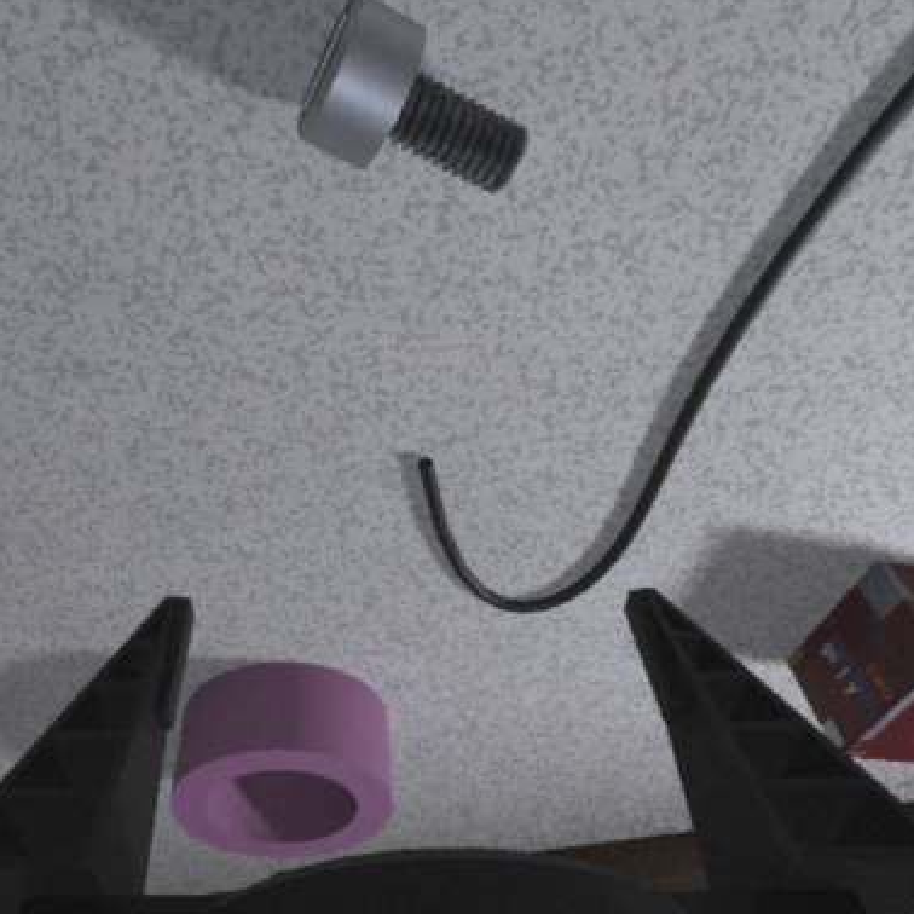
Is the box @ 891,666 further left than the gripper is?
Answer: no
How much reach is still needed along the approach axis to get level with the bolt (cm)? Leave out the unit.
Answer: 10.4
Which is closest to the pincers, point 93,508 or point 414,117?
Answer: point 414,117
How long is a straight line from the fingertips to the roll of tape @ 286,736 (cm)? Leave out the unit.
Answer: 24.4
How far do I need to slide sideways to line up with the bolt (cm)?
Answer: 0.4 to the left
